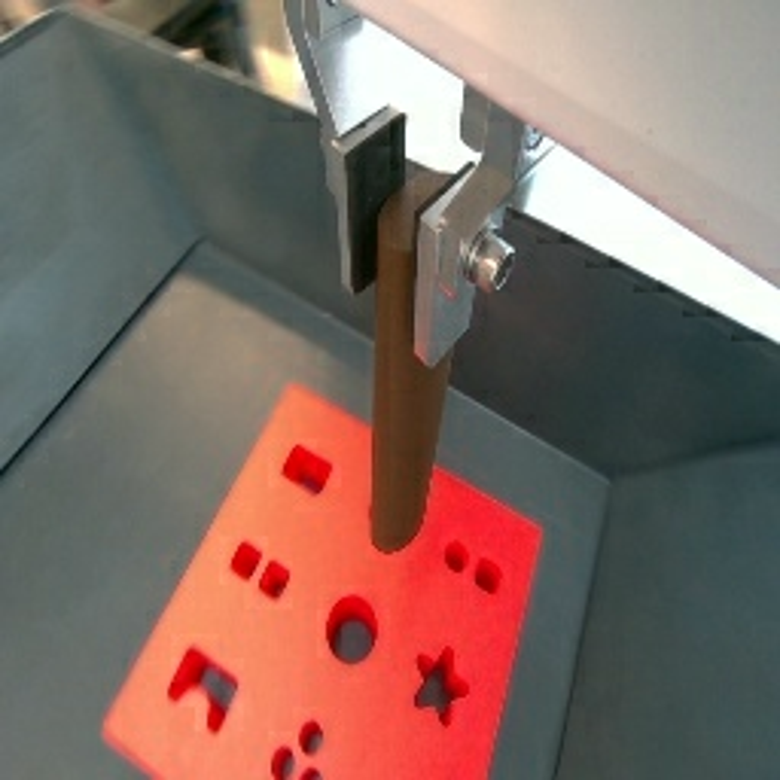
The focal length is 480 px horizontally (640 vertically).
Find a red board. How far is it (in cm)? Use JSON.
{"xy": [254, 668], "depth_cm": 31.8}
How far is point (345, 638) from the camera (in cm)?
36.4
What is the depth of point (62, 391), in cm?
45.2
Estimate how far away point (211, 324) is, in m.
0.503
